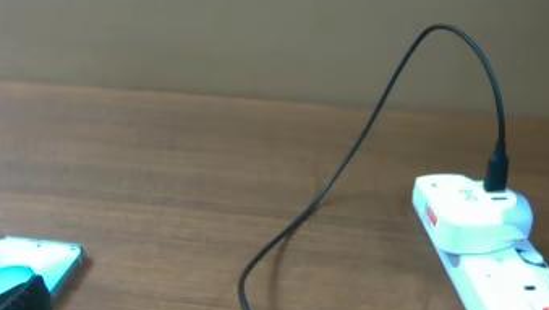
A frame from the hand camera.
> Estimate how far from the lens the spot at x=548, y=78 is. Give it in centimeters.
About 59.4 cm from the camera.
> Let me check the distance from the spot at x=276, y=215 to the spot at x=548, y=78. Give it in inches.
It's about 15.0 in.
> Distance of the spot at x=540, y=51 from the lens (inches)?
22.8 in, roughly.
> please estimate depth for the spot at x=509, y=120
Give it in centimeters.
60.4 cm or so.
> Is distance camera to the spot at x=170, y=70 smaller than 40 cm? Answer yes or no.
no
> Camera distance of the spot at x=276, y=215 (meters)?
I'd say 0.439 m.
